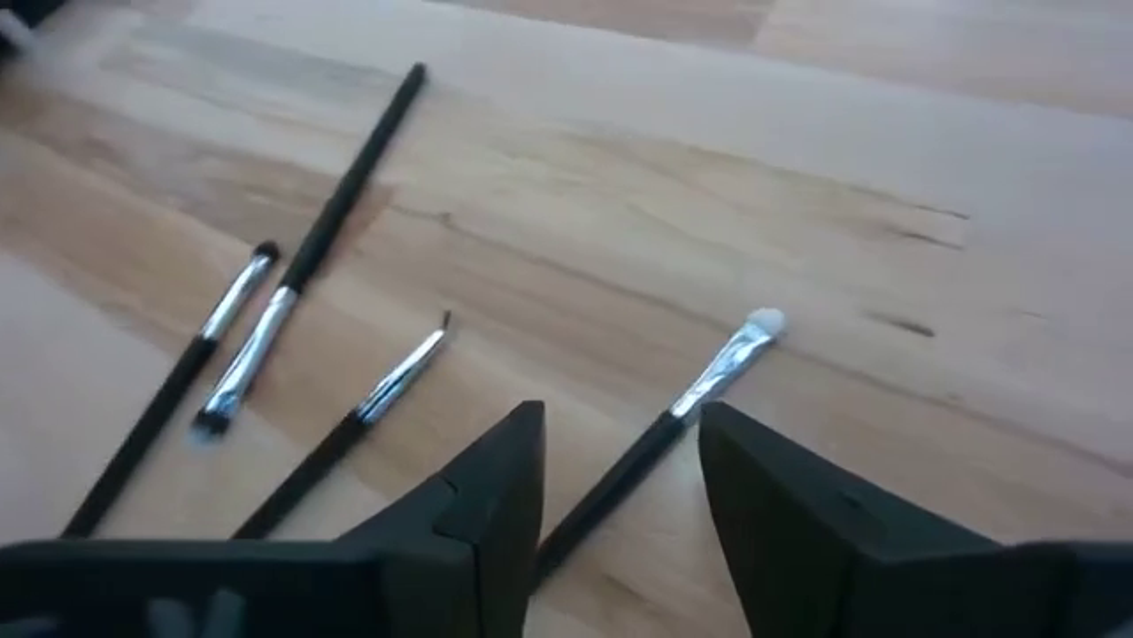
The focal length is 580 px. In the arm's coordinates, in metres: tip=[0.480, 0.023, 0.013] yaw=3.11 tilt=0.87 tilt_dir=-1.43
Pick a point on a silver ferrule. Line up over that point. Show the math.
Silver ferrule: at (254, 273)
Spot straight below the gripper: (636, 456)
Offset right in the picture: about -0.121 m
Offset up in the picture: about 0.066 m
Picture right, in the arm's axes = (cos(yaw), sin(yaw)) = (cos(3.11), sin(3.11)) = (-1.000, 0.032)
Picture up, in the arm's axes = (-sin(yaw), cos(yaw)) = (-0.032, -1.000)
Move = offset right * picture right + offset up * picture up = -0.121 * (-1.000, 0.032) + 0.066 * (-0.032, -1.000) = (0.119, -0.070) m
New position = tip + move = (0.480, 0.023) + (0.119, -0.070) = (0.599, -0.047) m
Length of the move = sqrt(0.119^2 + (-0.070)^2) = 0.138 m
Lined up before the move (within 0.02 m)? 0.138 >= 0.02, so no
